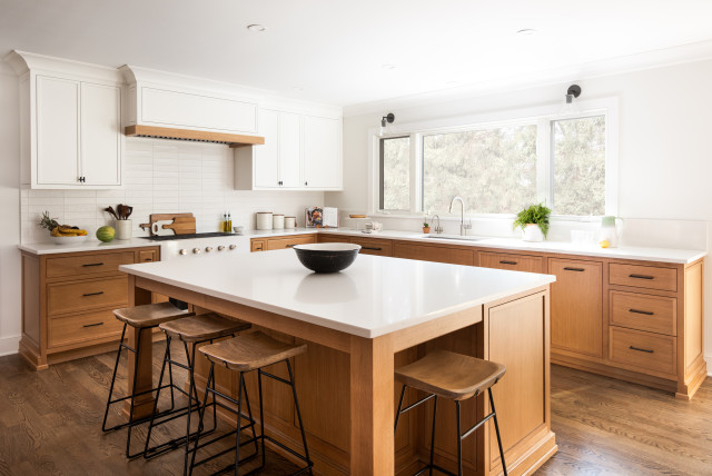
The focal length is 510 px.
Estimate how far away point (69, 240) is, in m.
4.344
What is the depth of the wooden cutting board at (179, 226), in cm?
539.8
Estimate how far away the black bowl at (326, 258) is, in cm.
270.3
